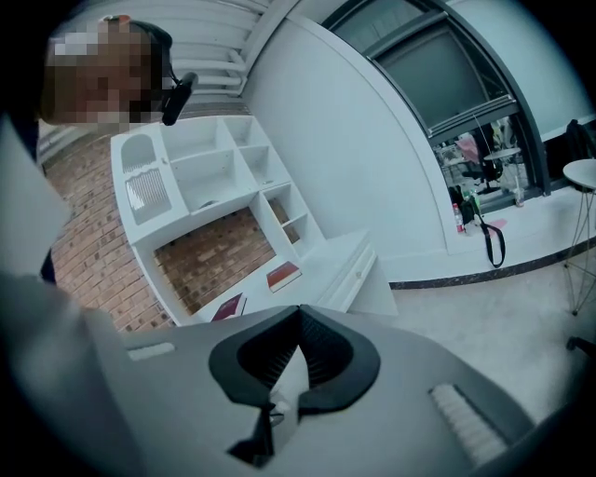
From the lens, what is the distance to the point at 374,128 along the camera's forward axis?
70.4cm

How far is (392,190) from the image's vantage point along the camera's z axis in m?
0.817

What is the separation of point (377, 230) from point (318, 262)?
60.6cm

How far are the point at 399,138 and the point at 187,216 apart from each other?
48.21 inches

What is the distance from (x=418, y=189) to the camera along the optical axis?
70.8 centimetres

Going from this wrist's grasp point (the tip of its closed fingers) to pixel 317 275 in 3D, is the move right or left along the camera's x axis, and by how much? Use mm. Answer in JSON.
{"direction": "right", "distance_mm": 79}

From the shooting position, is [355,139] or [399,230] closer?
[355,139]

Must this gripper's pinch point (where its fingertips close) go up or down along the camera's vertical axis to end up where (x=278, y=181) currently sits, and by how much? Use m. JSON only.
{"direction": "up", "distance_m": 0.416}

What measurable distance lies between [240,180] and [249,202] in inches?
6.30

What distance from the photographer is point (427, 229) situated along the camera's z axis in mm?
760

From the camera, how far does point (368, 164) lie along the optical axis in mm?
842

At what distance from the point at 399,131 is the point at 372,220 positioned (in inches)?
24.79

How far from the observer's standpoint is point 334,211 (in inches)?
46.28

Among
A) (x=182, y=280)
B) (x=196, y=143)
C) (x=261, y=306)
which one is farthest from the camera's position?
(x=196, y=143)

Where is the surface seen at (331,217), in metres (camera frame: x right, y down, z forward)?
(0.281, -0.156, 1.224)

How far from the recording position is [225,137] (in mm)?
754

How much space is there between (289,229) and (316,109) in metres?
0.983

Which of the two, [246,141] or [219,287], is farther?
[246,141]

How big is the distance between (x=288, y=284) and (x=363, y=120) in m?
1.081

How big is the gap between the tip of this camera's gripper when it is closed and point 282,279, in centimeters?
56.4

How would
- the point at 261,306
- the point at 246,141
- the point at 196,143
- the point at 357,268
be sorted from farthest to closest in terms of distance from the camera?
the point at 246,141
the point at 196,143
the point at 357,268
the point at 261,306

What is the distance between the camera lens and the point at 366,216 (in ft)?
3.334

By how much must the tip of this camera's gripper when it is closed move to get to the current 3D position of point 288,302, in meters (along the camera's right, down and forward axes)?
(-0.037, 0.192, 0.377)

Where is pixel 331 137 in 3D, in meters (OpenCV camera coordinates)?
(0.232, -0.717, 0.900)

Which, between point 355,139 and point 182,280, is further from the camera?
point 355,139

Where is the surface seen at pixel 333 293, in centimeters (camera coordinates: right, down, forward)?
(12.3, 21.3, 48.8)

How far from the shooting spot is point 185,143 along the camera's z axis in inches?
28.29
